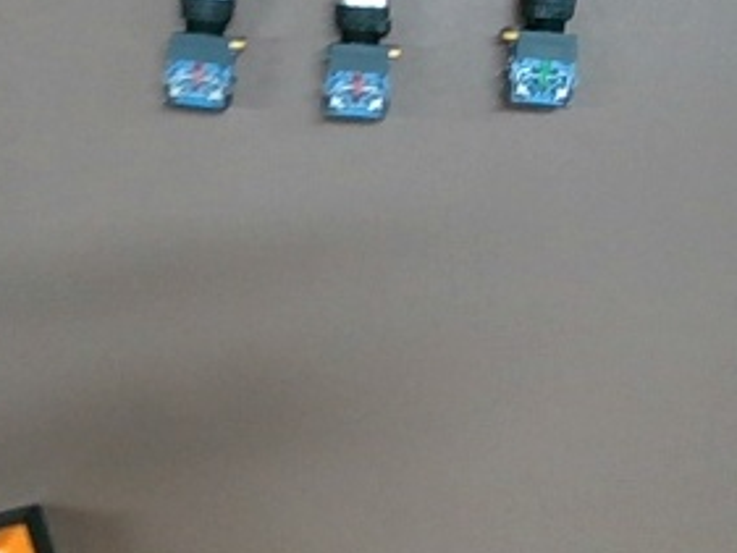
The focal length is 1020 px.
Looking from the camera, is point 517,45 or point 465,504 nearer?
point 517,45

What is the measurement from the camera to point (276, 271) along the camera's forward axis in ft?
1.93

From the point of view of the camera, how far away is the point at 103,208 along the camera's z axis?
579mm

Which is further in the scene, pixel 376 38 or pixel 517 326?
pixel 517 326

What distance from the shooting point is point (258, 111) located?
570 mm

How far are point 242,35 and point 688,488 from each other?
0.38 metres

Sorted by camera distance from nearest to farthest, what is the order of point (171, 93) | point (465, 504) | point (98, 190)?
point (171, 93) < point (98, 190) < point (465, 504)

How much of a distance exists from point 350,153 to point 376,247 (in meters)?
0.06

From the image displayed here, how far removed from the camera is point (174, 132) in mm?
571

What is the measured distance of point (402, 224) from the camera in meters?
0.58

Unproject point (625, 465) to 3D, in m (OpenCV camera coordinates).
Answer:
(0.153, 0.112, 0.613)

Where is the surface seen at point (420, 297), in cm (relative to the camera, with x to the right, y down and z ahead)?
(3.0, 1.2, 59.2)

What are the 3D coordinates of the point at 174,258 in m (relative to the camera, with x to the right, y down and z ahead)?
(-0.112, -0.011, 0.585)

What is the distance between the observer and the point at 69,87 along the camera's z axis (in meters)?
0.57

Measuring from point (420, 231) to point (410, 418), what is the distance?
0.365 ft

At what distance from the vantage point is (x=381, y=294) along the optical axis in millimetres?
591

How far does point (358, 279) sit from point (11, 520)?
0.25 meters

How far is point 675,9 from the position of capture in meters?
0.56

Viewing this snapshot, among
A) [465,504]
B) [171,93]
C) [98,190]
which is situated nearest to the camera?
[171,93]

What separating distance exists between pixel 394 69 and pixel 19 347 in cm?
27.2

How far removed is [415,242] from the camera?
58.6 centimetres

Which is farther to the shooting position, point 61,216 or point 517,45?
point 61,216

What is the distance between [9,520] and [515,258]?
1.096ft
